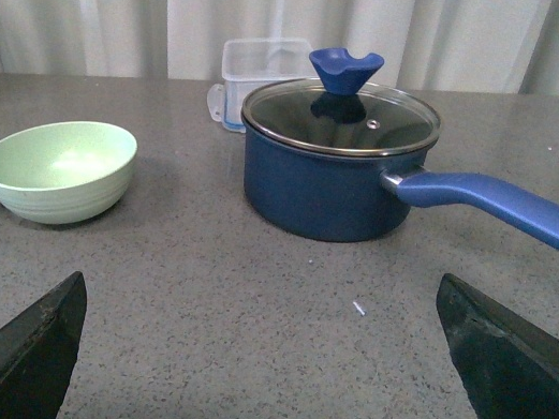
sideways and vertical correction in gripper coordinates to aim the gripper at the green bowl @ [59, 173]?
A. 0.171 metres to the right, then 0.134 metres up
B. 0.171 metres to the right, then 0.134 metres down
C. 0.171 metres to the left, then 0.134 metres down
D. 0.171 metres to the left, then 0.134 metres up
C
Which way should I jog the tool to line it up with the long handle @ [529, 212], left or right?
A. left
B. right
B
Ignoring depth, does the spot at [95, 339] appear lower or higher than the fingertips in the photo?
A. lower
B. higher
A
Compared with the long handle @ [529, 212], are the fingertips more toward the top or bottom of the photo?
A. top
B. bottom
B
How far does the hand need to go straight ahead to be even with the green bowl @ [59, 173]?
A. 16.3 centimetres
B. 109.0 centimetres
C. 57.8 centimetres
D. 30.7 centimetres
D
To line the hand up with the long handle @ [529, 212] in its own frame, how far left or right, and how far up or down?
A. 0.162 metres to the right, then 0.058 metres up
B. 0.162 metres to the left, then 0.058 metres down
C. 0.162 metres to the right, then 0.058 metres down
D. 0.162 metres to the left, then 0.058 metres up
C
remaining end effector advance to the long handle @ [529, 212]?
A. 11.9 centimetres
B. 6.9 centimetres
A
